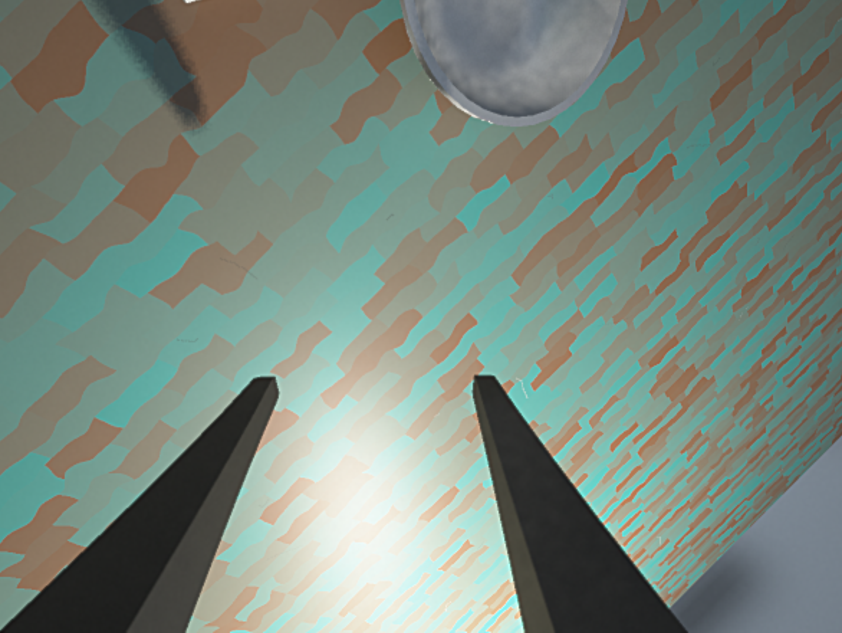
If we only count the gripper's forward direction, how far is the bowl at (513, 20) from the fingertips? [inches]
The remaining forward travel before the fingers are even with the bowl at (513, 20) is 3.3 in.

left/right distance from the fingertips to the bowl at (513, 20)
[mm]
Centering the tool tip on the bowl at (513, 20) calls for a sideways translation of 51 mm right.

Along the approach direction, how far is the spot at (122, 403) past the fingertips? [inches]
In the gripper's forward direction, the gap from the tips to the spot at (122, 403) measures 0.7 in.

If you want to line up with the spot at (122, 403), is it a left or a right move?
The side of the gripper that the spot at (122, 403) is on is the left.

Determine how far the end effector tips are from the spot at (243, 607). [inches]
The distance from the fingertips to the spot at (243, 607) is 7.5 in.

